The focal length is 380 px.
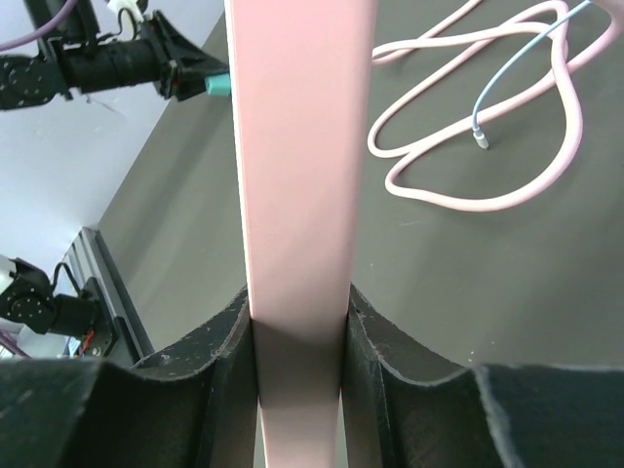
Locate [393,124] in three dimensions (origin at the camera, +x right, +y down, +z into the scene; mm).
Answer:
(80, -111, 376)

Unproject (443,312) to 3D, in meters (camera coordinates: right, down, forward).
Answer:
(0.096, 0.055, 0.280)

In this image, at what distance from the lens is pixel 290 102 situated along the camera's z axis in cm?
6.9

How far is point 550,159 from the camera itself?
0.885 feet

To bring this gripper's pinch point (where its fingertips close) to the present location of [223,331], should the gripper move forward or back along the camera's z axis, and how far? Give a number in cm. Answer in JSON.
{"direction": "back", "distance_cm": 5.6}

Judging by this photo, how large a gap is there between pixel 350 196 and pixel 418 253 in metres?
0.240

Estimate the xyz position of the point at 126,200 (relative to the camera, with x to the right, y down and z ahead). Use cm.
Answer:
(-36.8, -7.3, 75.3)

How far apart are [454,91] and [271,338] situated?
329 mm

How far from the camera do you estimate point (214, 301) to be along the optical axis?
1.496ft

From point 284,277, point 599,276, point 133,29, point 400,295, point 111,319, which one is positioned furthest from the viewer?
point 111,319

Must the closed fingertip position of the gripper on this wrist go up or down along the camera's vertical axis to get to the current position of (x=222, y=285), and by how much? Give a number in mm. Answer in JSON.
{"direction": "down", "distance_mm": 37}

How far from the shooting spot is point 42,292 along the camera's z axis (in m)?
0.547

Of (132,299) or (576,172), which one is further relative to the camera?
(132,299)

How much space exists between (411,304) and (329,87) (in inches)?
10.00

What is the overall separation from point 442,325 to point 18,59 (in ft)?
1.736

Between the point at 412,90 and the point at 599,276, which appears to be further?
the point at 412,90

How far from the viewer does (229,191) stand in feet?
1.713

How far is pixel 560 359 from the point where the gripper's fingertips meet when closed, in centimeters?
17.8

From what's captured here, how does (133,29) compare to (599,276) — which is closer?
(599,276)

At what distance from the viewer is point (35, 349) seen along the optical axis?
2.445 feet

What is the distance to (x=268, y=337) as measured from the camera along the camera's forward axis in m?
0.090

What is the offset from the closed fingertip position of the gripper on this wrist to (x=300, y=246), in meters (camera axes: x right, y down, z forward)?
(0.001, -0.018, -0.061)

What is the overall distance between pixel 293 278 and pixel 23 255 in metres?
0.959

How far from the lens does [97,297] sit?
25.15 inches

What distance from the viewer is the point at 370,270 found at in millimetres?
332

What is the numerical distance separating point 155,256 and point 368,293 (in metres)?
0.394

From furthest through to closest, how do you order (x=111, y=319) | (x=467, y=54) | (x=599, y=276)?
(x=111, y=319) > (x=467, y=54) > (x=599, y=276)
